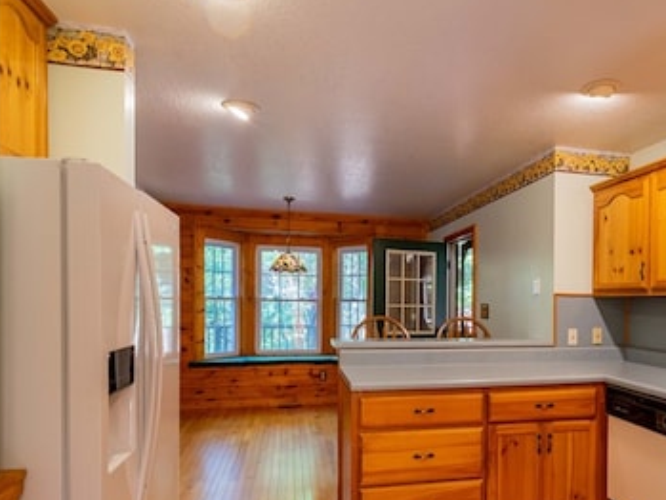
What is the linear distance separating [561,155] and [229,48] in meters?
2.16

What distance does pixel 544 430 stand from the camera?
7.92 ft

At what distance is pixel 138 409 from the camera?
1.63 meters

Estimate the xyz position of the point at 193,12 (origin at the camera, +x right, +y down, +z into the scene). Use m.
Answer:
(-0.46, -0.84, 1.91)

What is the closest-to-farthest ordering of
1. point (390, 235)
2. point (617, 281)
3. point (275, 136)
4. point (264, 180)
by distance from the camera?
point (617, 281), point (275, 136), point (264, 180), point (390, 235)

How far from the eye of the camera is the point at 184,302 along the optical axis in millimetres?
6220

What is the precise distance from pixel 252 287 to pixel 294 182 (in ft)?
7.46

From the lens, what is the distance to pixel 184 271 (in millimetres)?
6249

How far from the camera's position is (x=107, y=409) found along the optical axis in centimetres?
140

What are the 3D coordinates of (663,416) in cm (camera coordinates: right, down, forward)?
(153, 78, 198)

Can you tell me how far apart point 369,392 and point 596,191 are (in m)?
2.01

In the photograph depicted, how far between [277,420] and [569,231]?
372 cm

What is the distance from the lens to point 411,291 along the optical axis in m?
5.49

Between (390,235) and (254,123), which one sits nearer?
(254,123)

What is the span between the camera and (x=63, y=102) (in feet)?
6.98

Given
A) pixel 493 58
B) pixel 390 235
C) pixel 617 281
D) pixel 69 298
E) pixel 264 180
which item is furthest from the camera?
pixel 390 235

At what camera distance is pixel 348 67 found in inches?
87.2

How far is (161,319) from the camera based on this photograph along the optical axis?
1791 millimetres

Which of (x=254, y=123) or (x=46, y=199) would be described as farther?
(x=254, y=123)

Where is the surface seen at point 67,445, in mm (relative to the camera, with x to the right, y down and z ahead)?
(-615, 477, 1344)

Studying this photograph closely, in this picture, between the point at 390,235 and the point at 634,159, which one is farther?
the point at 390,235

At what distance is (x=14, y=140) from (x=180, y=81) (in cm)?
90

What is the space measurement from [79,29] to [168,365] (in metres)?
1.31
